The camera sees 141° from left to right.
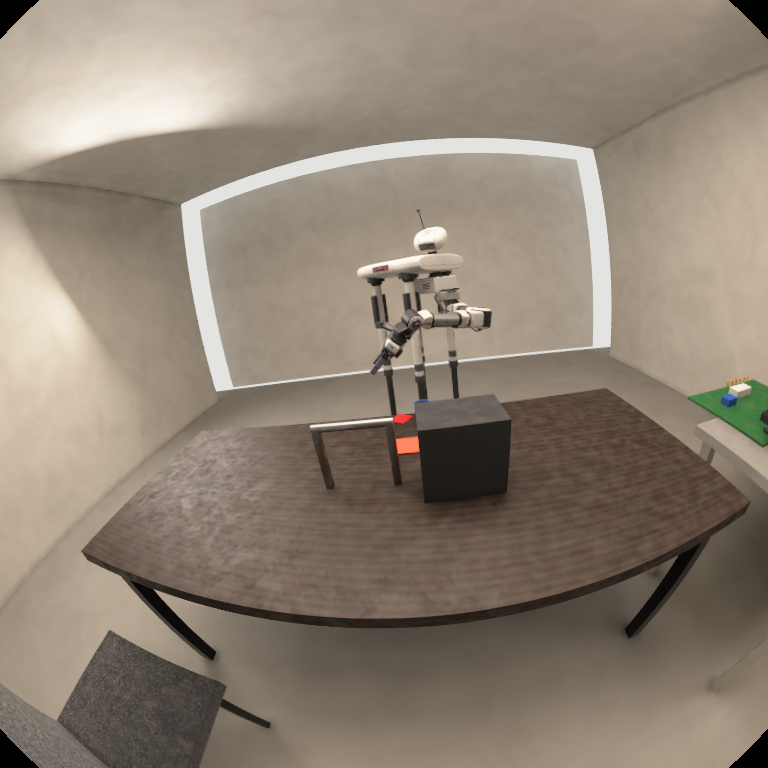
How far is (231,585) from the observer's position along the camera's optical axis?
21.15 inches

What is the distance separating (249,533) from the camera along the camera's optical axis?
706 millimetres

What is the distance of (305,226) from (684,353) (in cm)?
525.1

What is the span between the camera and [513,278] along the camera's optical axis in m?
4.22

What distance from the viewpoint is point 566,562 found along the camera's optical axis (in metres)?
0.49

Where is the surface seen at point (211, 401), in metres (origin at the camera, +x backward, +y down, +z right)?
(-4.277, 0.269, -2.652)

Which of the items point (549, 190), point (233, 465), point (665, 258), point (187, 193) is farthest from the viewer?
point (549, 190)

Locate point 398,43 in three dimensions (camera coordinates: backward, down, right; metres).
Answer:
(-1.247, -2.422, 0.103)

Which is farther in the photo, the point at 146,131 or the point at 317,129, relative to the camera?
the point at 317,129

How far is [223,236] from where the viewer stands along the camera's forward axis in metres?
4.20

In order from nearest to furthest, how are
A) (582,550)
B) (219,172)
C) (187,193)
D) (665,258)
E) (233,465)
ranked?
(582,550) < (233,465) < (665,258) < (219,172) < (187,193)

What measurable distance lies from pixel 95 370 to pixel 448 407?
3374 millimetres

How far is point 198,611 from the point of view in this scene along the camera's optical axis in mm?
1104

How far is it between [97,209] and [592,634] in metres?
5.08

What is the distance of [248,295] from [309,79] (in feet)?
11.42

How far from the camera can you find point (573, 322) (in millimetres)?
4361

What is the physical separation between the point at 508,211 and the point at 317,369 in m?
3.86

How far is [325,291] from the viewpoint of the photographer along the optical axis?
4.46 metres

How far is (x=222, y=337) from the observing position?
4.77 m

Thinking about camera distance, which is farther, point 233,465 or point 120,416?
point 120,416

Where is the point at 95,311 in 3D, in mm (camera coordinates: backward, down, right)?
(-2162, -747, -2972)

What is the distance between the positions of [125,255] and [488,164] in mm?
5032

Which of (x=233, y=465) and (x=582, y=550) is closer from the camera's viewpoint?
(x=582, y=550)
